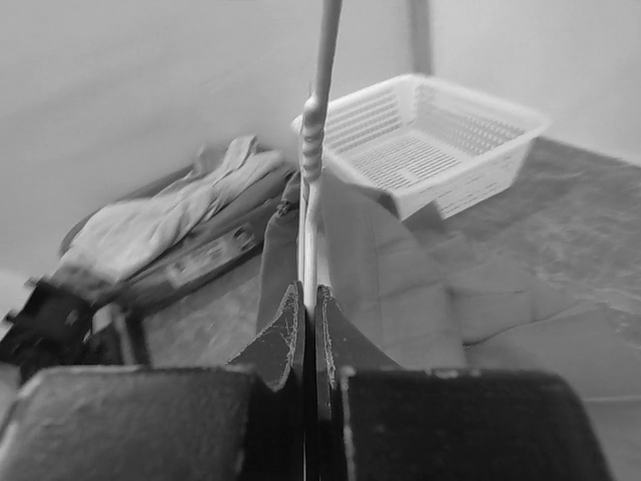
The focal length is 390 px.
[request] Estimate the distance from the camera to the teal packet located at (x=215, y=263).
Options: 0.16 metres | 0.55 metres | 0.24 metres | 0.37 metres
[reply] 0.55 metres
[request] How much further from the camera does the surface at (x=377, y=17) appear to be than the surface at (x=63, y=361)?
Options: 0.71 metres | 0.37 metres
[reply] 0.37 metres
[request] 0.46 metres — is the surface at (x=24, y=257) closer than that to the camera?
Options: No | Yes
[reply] No
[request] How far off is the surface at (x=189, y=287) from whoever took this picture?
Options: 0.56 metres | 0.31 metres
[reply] 0.56 metres
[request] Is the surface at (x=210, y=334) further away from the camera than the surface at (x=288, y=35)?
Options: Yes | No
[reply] No
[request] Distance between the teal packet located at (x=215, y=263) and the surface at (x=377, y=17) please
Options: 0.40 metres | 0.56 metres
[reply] 0.56 metres
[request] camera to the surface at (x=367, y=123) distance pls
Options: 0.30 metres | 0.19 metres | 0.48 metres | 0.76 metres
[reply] 0.76 metres
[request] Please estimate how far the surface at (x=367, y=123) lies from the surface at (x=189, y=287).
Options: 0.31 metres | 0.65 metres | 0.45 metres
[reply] 0.45 metres
